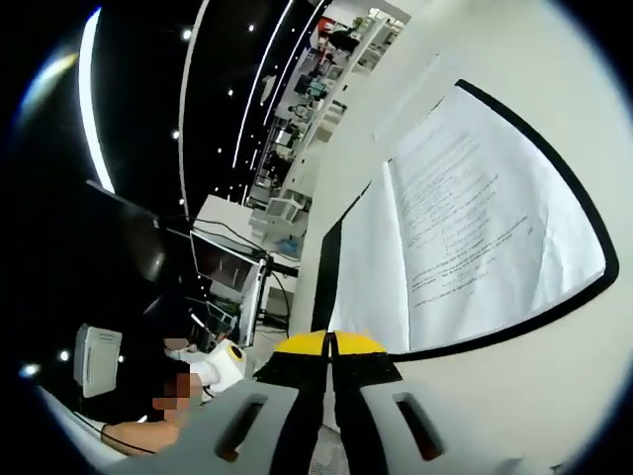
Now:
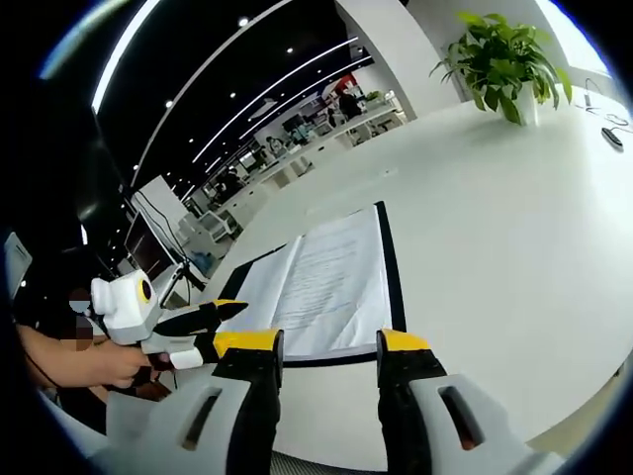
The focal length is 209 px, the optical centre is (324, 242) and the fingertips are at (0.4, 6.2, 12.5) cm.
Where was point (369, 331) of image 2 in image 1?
[580, 256]
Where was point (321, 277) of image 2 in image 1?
[455, 196]
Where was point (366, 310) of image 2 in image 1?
[560, 219]
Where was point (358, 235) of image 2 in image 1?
[464, 123]
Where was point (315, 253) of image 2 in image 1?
[422, 170]
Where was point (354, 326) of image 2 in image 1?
[555, 254]
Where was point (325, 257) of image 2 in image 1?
[442, 168]
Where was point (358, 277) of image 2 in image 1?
[512, 172]
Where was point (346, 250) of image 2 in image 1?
[464, 147]
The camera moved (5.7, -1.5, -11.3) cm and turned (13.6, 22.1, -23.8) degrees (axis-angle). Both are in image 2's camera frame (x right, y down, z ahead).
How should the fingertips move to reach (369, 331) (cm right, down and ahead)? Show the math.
Same point in image 1: (580, 256)
Lens distortion: too large to triangulate
Depth ≈ 20.1 cm
Right of the camera ≈ 4.6 cm
Down from the camera ≈ 9.3 cm
From the fingertips = (right, down, depth) − fingertips = (4.6, 9.3, 20.1) − (0.4, 6.2, 12.5) = (4.2, 3.1, 7.6) cm
Would closing now pinch that exact spot? no
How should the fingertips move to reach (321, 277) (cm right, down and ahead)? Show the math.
Same point in image 1: (455, 196)
Lens distortion: too large to triangulate
Depth ≈ 32.4 cm
Right of the camera ≈ -0.4 cm
Down from the camera ≈ 5.6 cm
From the fingertips = (right, down, depth) − fingertips = (-0.4, 5.6, 32.4) − (0.4, 6.2, 12.5) = (-0.8, -0.6, 19.9) cm
Would closing now pinch that exact spot? no
